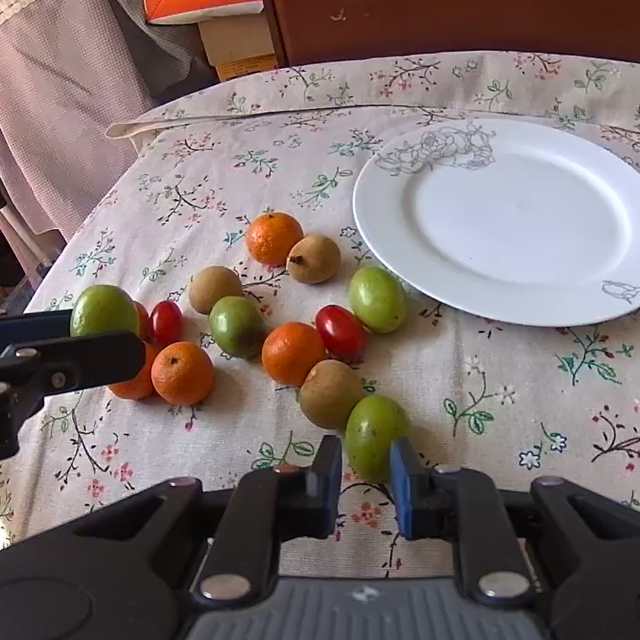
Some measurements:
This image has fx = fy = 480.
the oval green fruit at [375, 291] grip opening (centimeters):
3.4
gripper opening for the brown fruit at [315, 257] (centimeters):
3.0
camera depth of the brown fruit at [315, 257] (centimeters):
25.0
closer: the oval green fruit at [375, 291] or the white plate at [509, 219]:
oval green fruit
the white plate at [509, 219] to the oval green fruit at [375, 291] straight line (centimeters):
10.9
